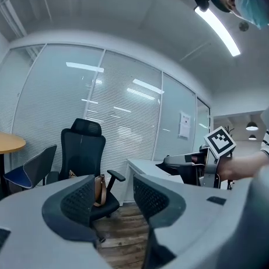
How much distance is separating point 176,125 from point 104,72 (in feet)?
4.943

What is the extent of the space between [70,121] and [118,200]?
133.4cm

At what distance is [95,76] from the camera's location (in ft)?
3.266

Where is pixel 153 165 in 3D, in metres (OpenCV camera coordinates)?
(0.245, 0.392, 1.108)

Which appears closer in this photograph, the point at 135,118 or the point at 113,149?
the point at 113,149

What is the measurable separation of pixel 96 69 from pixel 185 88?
1.874 m

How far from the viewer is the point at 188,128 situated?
1779 millimetres

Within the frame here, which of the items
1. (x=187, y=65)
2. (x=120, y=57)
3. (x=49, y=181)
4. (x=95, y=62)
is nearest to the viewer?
(x=49, y=181)

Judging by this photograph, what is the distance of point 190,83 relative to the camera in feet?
6.219

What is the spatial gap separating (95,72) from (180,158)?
136.9 cm

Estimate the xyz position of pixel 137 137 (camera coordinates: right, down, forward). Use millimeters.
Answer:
(51, 42, 1273)

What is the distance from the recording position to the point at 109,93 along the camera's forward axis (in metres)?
1.086

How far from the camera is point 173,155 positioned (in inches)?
62.97

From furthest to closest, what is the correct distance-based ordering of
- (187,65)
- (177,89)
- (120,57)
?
(187,65), (177,89), (120,57)

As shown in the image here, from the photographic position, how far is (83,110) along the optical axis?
949 millimetres

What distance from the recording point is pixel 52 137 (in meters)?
0.786

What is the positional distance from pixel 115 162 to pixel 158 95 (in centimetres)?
128.7

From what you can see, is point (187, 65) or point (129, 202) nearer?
point (129, 202)

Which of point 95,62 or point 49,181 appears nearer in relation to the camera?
point 49,181

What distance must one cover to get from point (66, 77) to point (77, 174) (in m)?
1.239

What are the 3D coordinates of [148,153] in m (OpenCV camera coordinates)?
(0.218, 0.295, 1.356)

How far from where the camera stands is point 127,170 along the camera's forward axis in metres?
1.143

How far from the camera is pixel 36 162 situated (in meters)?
0.401
